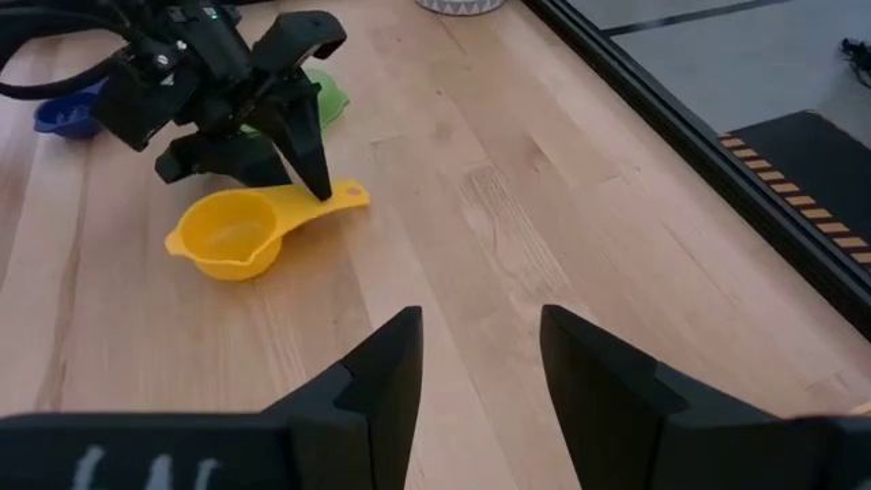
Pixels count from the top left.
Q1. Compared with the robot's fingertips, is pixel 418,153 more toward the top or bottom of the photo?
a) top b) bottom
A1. a

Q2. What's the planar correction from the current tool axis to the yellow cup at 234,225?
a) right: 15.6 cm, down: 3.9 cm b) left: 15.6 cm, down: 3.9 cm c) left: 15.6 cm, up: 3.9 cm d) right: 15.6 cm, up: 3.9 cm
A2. b

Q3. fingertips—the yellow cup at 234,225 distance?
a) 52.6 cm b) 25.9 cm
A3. b

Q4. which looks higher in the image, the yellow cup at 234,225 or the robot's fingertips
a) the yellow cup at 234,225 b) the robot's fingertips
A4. a

